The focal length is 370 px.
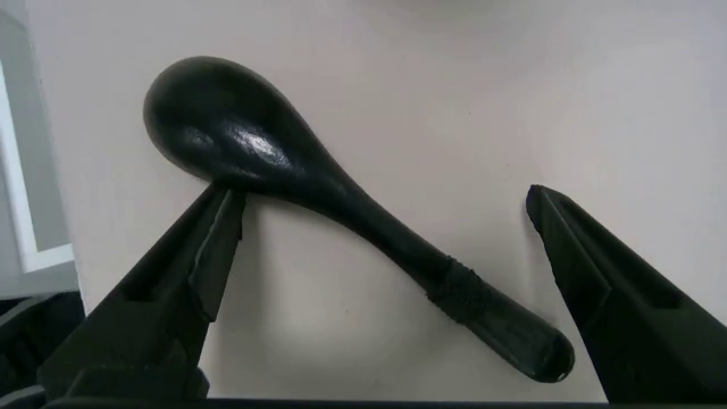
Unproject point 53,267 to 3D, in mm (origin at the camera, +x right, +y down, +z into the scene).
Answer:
(-325, 70, 392)

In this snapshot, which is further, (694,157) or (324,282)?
(694,157)

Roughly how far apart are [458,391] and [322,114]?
0.116 m

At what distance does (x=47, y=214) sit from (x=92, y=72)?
1.235ft

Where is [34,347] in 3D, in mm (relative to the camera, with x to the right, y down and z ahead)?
(-562, 251, 639)

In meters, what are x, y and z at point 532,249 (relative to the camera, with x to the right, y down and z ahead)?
(0.070, 0.019, 0.152)

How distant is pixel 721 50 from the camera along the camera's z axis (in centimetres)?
18.2

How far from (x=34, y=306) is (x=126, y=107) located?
0.743 metres

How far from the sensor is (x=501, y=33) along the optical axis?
165 mm

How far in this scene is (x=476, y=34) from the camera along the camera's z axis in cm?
16.3

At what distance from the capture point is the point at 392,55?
156mm

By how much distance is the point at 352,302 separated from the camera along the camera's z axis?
131 mm

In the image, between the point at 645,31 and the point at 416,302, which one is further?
the point at 645,31

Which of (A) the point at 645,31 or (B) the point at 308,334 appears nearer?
(B) the point at 308,334

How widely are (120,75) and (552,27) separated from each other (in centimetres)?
18.4

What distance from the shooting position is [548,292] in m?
0.150

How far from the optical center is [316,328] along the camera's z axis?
0.129 m

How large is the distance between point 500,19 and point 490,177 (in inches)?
2.89

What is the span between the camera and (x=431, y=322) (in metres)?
0.134

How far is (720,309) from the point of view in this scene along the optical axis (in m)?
0.163

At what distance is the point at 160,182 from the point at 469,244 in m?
0.120
